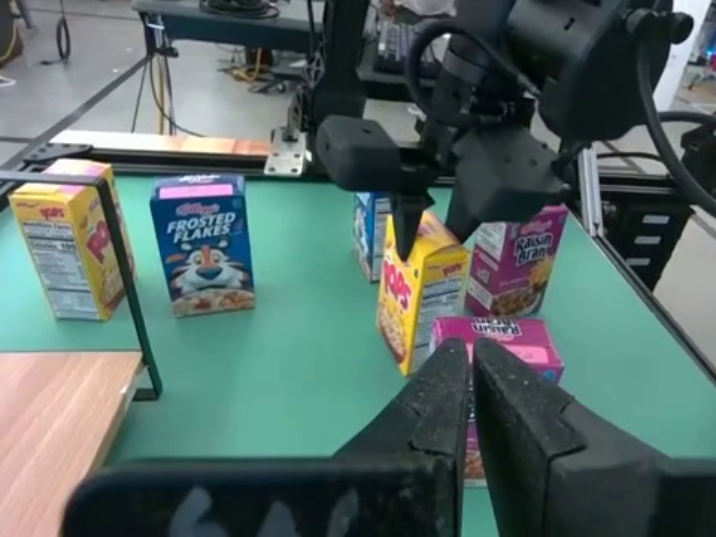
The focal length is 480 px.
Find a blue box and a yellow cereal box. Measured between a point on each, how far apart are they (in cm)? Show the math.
Blue box: at (199, 202), depth ≈ 38.8 cm
Yellow cereal box: at (424, 281), depth ≈ 36.3 cm
Offset in the image plane ≈ 19.2 cm
Depth offset = 38.8 − 36.3 = 2.5 cm
Straight-line distance = √(offset in the image plane² + depth offset²) = √(19.2² + 2.5²) = 19.4 cm
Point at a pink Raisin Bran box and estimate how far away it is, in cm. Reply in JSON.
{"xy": [522, 334], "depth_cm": 29.1}
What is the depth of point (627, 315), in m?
0.53
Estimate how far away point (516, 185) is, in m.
0.28
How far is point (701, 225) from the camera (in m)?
2.69
